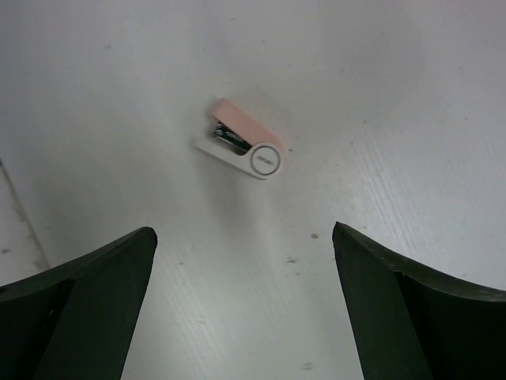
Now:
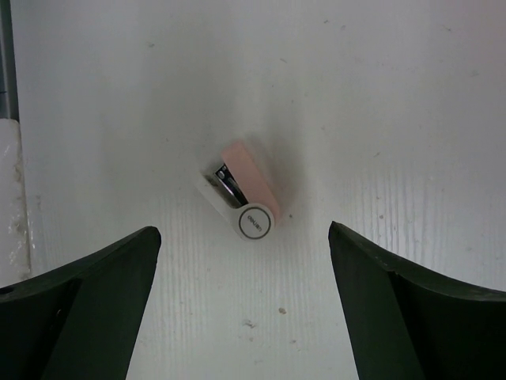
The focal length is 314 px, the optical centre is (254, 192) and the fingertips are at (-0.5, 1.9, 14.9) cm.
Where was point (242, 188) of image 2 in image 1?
[243, 136]
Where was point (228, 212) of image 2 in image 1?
[237, 159]
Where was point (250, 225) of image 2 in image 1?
[261, 163]
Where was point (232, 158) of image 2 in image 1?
[224, 114]
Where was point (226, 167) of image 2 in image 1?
[222, 124]
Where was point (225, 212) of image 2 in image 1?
[234, 160]
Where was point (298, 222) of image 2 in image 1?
[300, 154]
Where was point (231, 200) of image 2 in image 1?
[236, 150]
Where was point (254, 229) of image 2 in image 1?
[266, 165]
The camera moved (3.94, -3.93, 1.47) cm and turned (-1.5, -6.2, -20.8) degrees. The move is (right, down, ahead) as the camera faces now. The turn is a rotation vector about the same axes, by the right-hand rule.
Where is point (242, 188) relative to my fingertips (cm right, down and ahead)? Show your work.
Match in image 1: (243, 136)
Lens distortion: small
Corrected for the turn = (243, 136) rotated by (1.5, 6.2, 20.8) degrees = (299, 133)
Shift in x = 299 - 242 = 57 px
Pixels from centre = 299 - 254 = 45 px
Depth = (focal length * move right - pixels from centre * move ahead) / shift = (314 * 3.94 - 45 * 1.47) / 57 = (1237.16 - 66.15) / 57 = 1171.01 / 57 = 20.5 cm
Right of the camera = (x - centre x) * depth / focal length = (242 - 254) * 20.5 / 314 = -0.8 cm
Down from the camera = (y - centre y) * depth / focal length = (188 - 192) * 20.5 / 314 = -0.3 cm
Offset = (right, down, depth) - fingertips = (-0.8, -0.3, 20.5) - (-0.5, 1.9, 14.9) = (-0.3, -2.2, 5.6) cm
Is that point where the fingertips would close? no
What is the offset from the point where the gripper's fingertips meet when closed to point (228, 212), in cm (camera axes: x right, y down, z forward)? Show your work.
Match in image 1: (237, 159)
Lens distortion: small
Corrected for the turn = (237, 159) rotated by (1.5, 6.2, 20.8) degrees = (285, 153)
Shift in y = 153 - 212 = -59 px
Pixels from centre = 153 - 192 = -39 px
Depth = (focal length * move down - pixels from centre * move ahead) / shift = (314 * (-3.93) - (-39) * 1.47) / (-59) = (-1234.02 - (-57.33)) / (-59) = -1176.69 / (-59) = 19.9 cm
Right of the camera = (x - centre x) * depth / focal length = (228 - 254) * 19.9 / 314 = -1.6 cm
Down from the camera = (y - centre y) * depth / focal length = (212 - 192) * 19.9 / 314 = 1.3 cm
Offset = (right, down, depth) - fingertips = (-1.6, 1.3, 19.9) - (-0.5, 1.9, 14.9) = (-1.1, -0.6, 5.0) cm
Is that point where the fingertips would close? no
